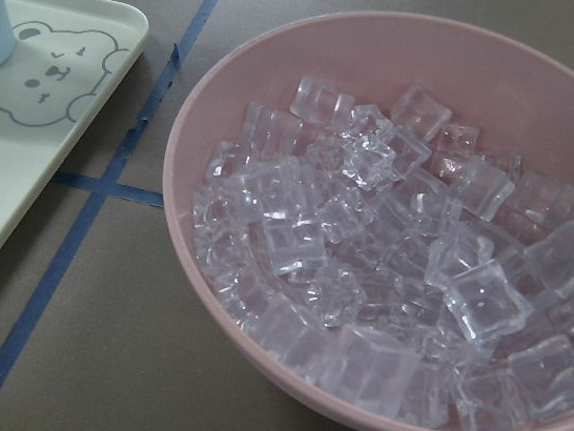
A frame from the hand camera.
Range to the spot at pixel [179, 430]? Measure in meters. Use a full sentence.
The distance between the camera and the spot at pixel [179, 430] comes out to 0.217 m.
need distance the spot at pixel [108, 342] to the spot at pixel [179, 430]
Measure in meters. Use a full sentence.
In the real scene, the spot at pixel [108, 342] and the spot at pixel [179, 430] are separated by 0.056 m, point to point.
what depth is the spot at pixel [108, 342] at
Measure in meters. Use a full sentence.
Relative to the camera, the spot at pixel [108, 342] sits at a depth of 0.238 m.
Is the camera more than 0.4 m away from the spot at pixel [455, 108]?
no
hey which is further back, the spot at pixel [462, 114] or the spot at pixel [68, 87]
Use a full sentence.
Looking at the spot at pixel [462, 114] and the spot at pixel [68, 87], the one further back is the spot at pixel [68, 87].
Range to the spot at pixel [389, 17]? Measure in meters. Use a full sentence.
From the viewpoint of this photo, the spot at pixel [389, 17] is 0.248 m away.
